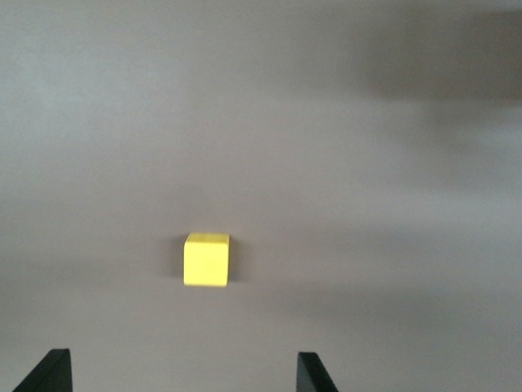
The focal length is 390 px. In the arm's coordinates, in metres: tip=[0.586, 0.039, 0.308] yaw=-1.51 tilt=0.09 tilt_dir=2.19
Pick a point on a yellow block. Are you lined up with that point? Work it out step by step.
Yellow block: pixel (205, 249)
Where the gripper would land: (221, 228)
Error right in the image: about -0.016 m
Error up in the image: about -0.014 m
Image right, in the arm's axes = (cos(yaw), sin(yaw)) = (cos(-1.51), sin(-1.51)) = (0.061, -0.998)
Image up, in the arm's axes = (-sin(yaw), cos(yaw)) = (0.998, 0.061)
Move = error right * image right + error up * image up = -0.016 * (0.061, -0.998) + (-0.014) * (0.998, 0.061) = (-0.015, 0.015) m
Goal = tip + move = (0.586, 0.039) + (-0.015, 0.015) = (0.571, 0.054) m
Distance to move = sqrt((-0.015)^2 + 0.015^2) = 0.021 m
Lined up (within 0.02 m)? 0.021 >= 0.02, so no
